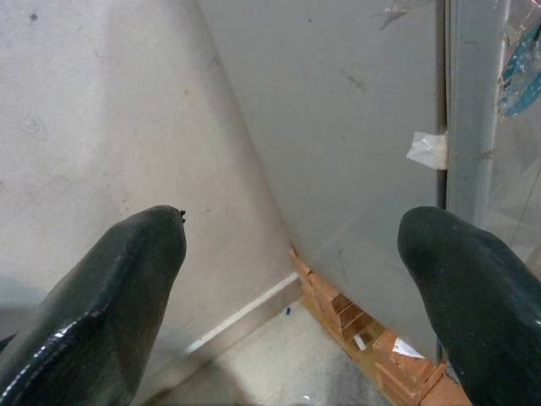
**Compute the depth of the surface at (485, 365) in camera coordinates.
[A] 6.7 cm
[B] 14.5 cm
[C] 9.9 cm**
A

**Compute the depth of the surface at (104, 267) in camera coordinates.
[A] 3.5 cm
[B] 6.5 cm
[C] 12.1 cm
[D] 22.5 cm**
B

**Compute the depth of the surface at (217, 271) in camera coordinates.
[A] 177.5 cm
[B] 83.9 cm**
B

